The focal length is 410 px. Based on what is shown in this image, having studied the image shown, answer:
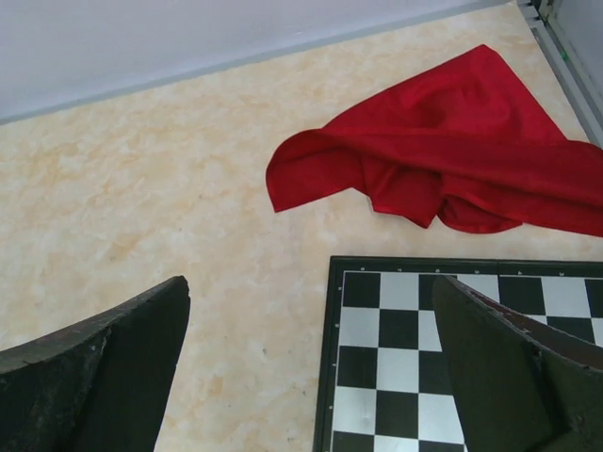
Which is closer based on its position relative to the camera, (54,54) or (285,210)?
(285,210)

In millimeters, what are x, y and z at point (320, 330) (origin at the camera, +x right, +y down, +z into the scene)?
(19, 104, 400)

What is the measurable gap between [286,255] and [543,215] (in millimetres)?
265

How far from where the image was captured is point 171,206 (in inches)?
19.89

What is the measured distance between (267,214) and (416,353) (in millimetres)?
223

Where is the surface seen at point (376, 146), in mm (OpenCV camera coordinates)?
(79, -84, 426)

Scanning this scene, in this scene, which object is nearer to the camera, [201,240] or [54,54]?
[201,240]

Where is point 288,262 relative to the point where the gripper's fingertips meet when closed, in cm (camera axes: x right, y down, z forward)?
(-1.7, 1.8, 29.0)

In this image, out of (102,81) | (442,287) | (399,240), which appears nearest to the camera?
(442,287)

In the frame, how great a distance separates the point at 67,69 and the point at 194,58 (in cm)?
18.2

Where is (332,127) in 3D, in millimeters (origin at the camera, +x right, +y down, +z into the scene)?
(36, -114, 472)

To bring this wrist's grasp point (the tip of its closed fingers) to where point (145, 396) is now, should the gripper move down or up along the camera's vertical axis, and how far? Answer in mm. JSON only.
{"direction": "down", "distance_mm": 25}

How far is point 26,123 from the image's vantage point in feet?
2.07

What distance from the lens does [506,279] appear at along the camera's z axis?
1.185 feet

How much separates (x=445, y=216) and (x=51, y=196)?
1.647ft

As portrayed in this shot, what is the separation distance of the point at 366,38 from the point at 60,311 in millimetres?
518

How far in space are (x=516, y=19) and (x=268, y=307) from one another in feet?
1.59

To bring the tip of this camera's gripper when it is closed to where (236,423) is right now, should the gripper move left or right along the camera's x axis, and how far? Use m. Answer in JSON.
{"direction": "left", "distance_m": 0.064}

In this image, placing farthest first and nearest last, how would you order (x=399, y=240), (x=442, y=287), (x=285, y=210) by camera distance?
(x=285, y=210) → (x=399, y=240) → (x=442, y=287)

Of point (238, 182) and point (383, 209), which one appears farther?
point (238, 182)

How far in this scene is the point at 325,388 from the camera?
0.36 m

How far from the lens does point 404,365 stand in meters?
0.35

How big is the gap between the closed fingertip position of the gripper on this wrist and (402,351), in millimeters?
241

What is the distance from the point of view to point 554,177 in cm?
38.0

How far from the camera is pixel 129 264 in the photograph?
0.48 m

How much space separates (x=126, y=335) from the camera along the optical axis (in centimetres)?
10.1

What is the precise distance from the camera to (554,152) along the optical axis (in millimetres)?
402
